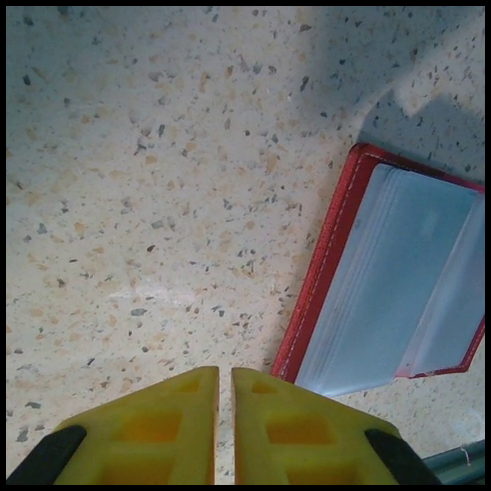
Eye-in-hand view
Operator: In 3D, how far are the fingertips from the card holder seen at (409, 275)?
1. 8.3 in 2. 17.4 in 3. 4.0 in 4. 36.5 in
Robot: 3
